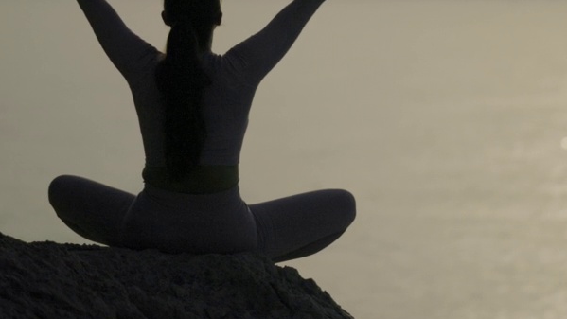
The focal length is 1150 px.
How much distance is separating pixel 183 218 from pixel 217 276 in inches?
13.9

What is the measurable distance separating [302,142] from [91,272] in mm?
72695

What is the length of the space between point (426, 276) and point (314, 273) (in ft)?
13.6

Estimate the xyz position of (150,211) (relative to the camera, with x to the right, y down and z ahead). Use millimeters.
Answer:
(-661, 257, 5737)

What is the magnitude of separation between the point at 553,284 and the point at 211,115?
38215 millimetres

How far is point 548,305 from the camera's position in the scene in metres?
39.6

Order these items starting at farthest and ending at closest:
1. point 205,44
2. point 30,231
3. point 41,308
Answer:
point 30,231 → point 205,44 → point 41,308

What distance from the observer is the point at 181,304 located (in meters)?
5.34

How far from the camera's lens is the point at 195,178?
5606 millimetres

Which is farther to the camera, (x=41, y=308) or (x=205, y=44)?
(x=205, y=44)

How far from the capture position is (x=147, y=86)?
18.2 ft

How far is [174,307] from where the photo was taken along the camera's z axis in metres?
5.27

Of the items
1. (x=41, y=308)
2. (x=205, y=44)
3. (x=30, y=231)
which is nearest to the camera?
(x=41, y=308)

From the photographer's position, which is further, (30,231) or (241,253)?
(30,231)

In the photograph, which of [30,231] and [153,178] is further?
[30,231]

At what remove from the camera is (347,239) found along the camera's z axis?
4899 centimetres

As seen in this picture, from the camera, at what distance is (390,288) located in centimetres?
4019

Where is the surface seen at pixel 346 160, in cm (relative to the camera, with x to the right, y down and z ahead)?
(400, 6, 7202)

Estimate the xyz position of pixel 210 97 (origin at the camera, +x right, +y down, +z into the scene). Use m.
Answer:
(-0.35, -0.30, 5.51)

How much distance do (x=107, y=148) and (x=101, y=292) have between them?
236ft

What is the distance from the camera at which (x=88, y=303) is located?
490cm

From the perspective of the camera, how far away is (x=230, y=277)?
18.3 ft

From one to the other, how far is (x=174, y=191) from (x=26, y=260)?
87 centimetres
